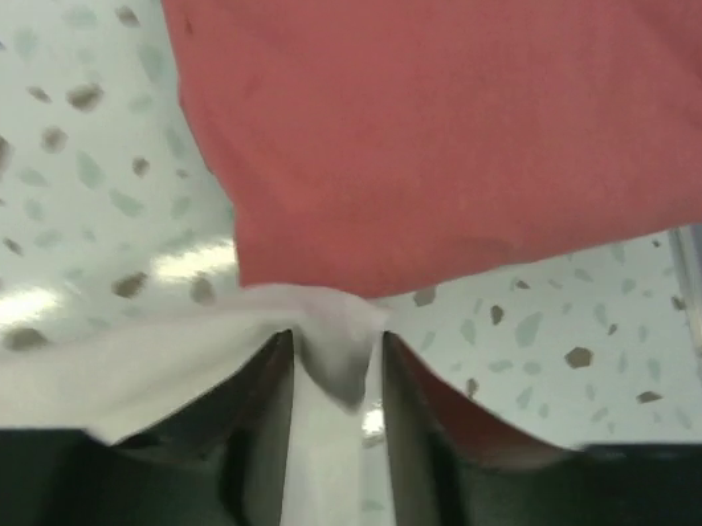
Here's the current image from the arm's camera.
Query: The spot at [180, 341] vs the spot at [468, 443]: how much deeper into the scene is the first? Tell me briefly.
Result: 20.3 cm more distance.
Query: Depth reading at the spot at [644, 252]? Tell me briefly.
Result: It's 35.2 cm away.
Query: Compute the depth of the spot at [409, 19] in camera coordinates. Tell me briefly.
Result: Somewhere near 23.8 cm.
Query: Tell me the depth offset from the spot at [701, 217] to the spot at [588, 359]. Tell me briefly.
Result: 6.5 cm, approximately.
